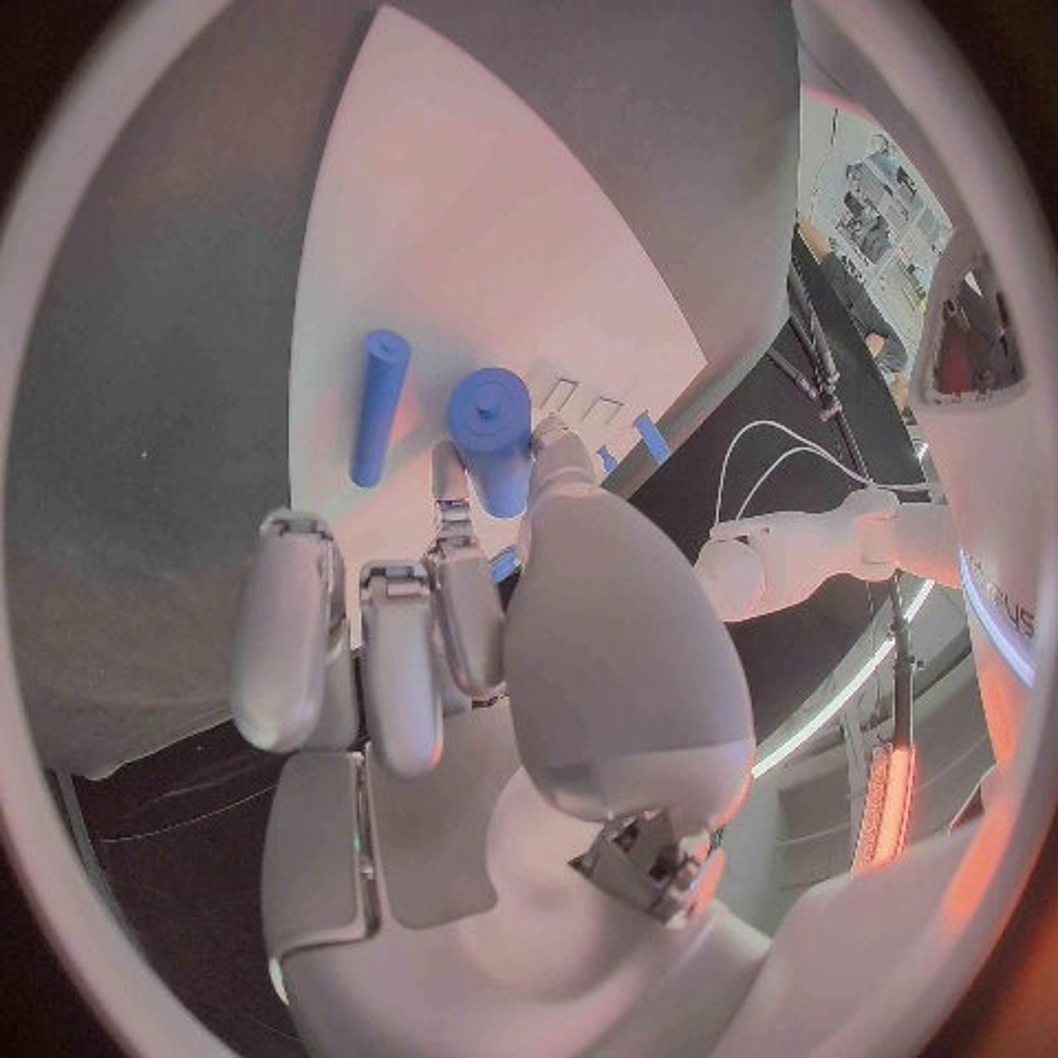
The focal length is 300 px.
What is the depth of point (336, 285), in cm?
6.2
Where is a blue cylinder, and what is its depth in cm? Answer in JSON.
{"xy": [386, 353], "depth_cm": 7.6}
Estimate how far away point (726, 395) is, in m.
0.568
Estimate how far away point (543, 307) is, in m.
0.114
